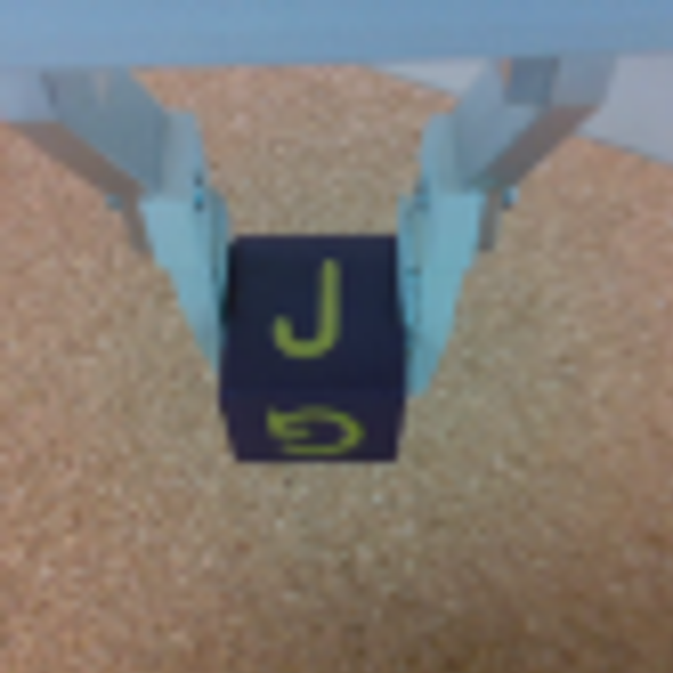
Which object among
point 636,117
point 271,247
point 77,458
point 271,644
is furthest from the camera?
point 636,117

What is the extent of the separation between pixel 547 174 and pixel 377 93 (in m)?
0.099

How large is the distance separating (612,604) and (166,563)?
170 mm

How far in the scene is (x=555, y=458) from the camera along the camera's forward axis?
0.353 metres

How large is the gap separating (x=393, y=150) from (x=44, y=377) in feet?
0.656

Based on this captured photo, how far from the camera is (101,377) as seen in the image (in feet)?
1.186

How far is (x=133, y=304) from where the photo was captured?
380 mm

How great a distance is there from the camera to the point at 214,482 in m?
0.341

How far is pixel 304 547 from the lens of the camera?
1.081 ft

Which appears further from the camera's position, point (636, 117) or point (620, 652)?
point (636, 117)

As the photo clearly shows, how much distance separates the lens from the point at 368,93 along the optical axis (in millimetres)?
451

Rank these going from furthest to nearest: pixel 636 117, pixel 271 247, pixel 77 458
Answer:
pixel 636 117 → pixel 77 458 → pixel 271 247

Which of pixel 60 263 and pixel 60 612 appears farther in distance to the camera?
pixel 60 263

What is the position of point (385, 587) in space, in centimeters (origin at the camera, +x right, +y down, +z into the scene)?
(1.8, 9.6, 32.3)

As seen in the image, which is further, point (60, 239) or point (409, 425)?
point (60, 239)

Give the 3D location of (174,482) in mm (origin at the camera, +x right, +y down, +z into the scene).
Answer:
(-64, 58, 340)

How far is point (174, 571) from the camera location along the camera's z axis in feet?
1.059

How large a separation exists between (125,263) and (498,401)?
0.178 meters

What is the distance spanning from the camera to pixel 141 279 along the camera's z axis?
38.6cm

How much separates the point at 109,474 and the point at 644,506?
0.704 feet

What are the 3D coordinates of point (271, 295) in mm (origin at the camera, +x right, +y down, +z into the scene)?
(-13, -8, 174)

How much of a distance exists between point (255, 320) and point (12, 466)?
20.9cm

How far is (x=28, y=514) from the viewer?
331 mm
